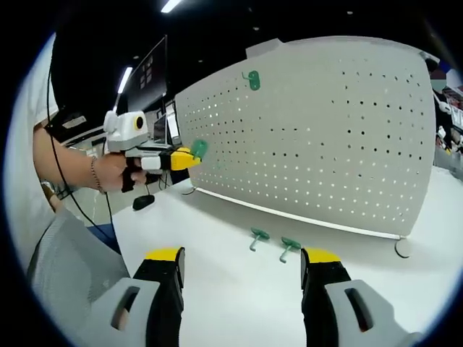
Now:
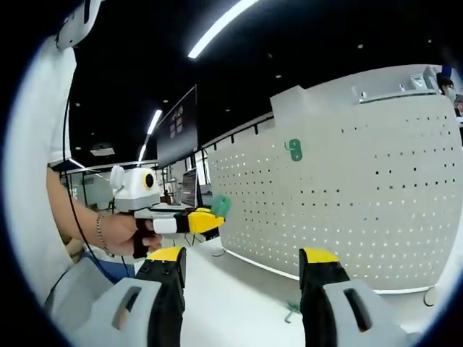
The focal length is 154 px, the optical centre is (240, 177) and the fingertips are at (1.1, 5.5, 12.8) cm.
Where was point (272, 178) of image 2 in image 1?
[238, 118]
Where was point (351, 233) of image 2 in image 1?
[322, 173]
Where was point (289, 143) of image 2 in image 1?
[247, 74]
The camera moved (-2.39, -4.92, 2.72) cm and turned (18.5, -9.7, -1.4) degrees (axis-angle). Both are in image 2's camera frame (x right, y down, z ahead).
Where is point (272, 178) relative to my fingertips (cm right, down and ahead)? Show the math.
Match in image 1: (238, 118)
Lens distortion: too large to triangulate
Depth ≈ 34.5 cm
Right of the camera ≈ 7.3 cm
Down from the camera ≈ 0.3 cm
From the fingertips = (right, down, depth) - fingertips = (7.3, 0.3, 34.5) - (1.1, 5.5, 12.8) = (6.2, -5.2, 21.7) cm
Would the fingertips close on that exact spot? no
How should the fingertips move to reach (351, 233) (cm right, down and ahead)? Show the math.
Match in image 1: (322, 173)
Lens distortion: too large to triangulate
Depth ≈ 21.3 cm
Right of the camera ≈ 20.5 cm
Down from the camera ≈ 10.2 cm
From the fingertips = (right, down, depth) - fingertips = (20.5, 10.2, 21.3) - (1.1, 5.5, 12.8) = (19.4, 4.7, 8.5) cm
Would the fingertips close on that exact spot? no
